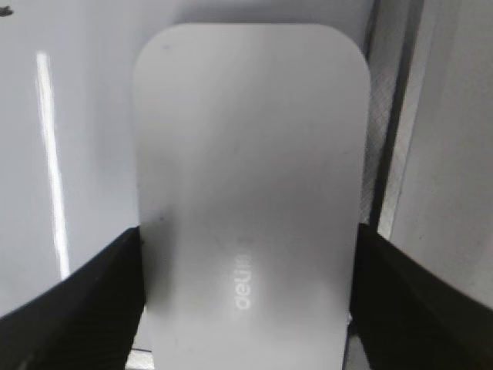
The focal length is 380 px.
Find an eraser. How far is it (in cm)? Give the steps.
Location: (246, 170)
Edge pixels: (139, 196), (359, 196)
Size in pixels = 359 − 139 = 220 px
Physical size ≈ 6.0 cm
Depth = focal length × physical size / size in pixels = 380 × 6.0 / 220 = 10.4 cm
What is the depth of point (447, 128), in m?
0.145
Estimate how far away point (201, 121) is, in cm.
9.8
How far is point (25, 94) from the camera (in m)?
0.155
